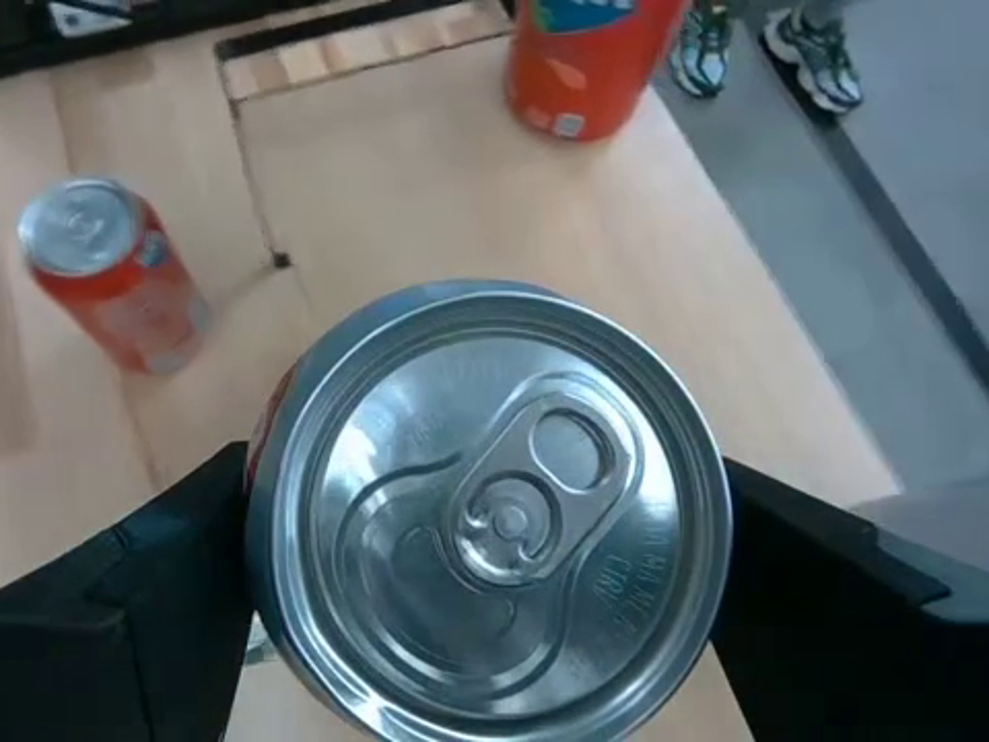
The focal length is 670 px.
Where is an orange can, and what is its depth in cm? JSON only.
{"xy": [590, 44], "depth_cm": 25.3}
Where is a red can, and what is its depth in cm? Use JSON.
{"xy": [101, 256], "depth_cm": 30.6}
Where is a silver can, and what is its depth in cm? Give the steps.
Pixel: (491, 532)
Opposite edges: (250, 508), (730, 515)
Size in pixels = √((730 - 250)² + (515 - 508)²) = 480 px
True size ≈ 5.7 cm
Distance = focal length × true size / size in pixels = 670 × 5.7 / 480 = 8.0 cm
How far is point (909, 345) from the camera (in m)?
1.41
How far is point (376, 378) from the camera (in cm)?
7.8
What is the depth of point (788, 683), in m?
0.08
